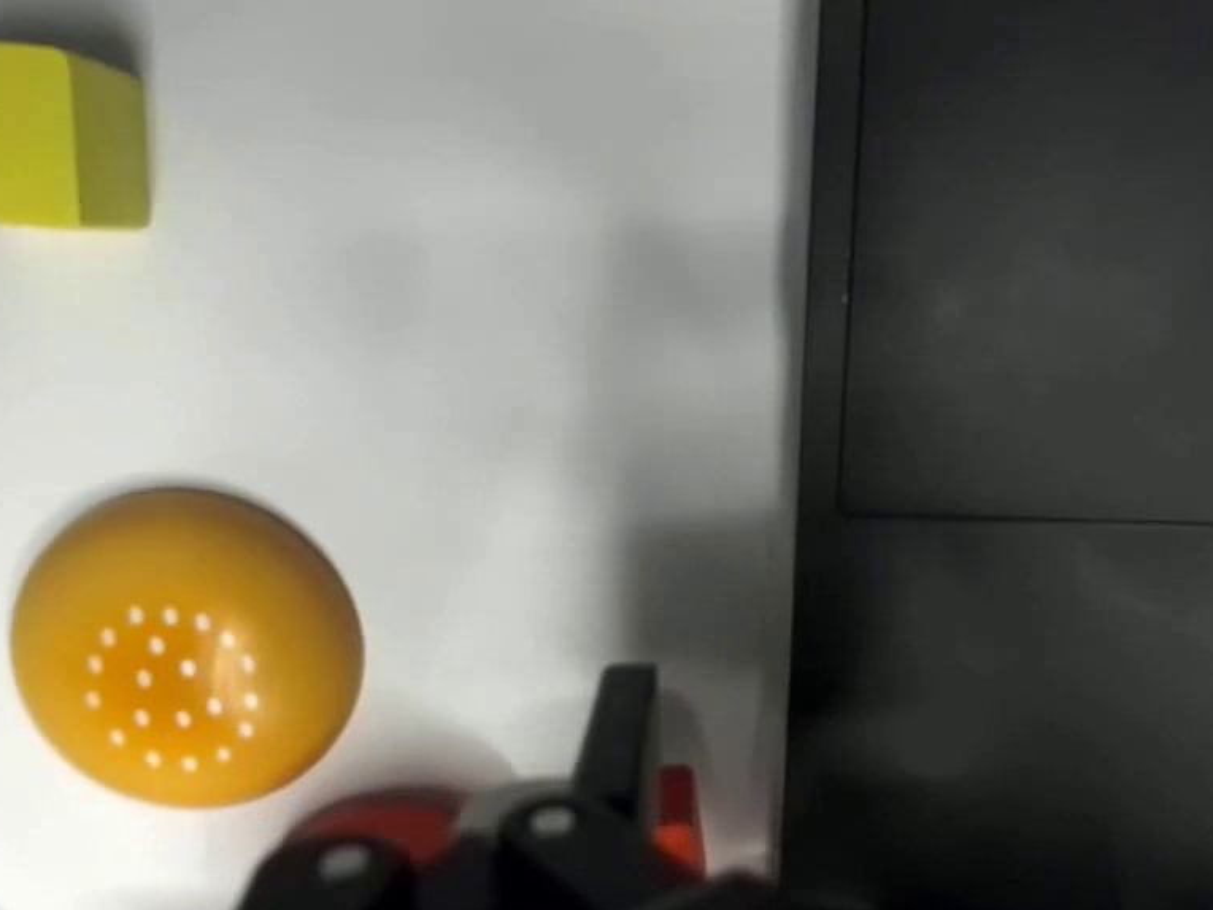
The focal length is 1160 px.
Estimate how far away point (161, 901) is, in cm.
26.7
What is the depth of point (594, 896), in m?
0.103
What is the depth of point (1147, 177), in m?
0.230
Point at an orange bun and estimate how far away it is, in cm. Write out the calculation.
Pixel: (188, 645)
Edge pixels: (64, 527), (307, 770)
Apparent span = sqrt((307 - 64)^2 + (770 - 527)^2) = 344 px
Physical span ≈ 7.0 cm
Depth = focal length * physical span / apparent span = 1160 * 7.0 / 344 = 23.6 cm
